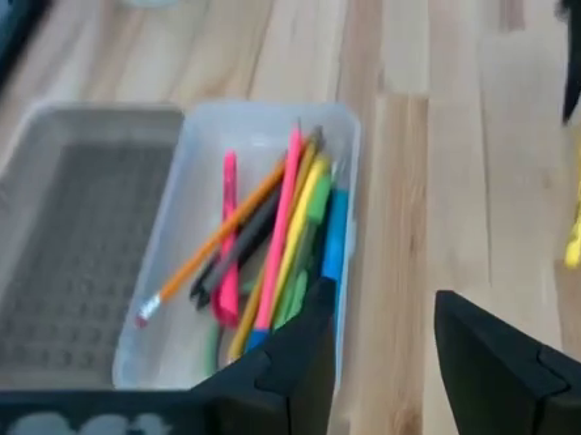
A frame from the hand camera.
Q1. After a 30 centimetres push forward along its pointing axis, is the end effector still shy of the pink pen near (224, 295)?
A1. no

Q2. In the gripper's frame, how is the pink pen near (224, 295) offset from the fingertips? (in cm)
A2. It's 9.2 centimetres left, 7.1 centimetres down and 14.7 centimetres forward.

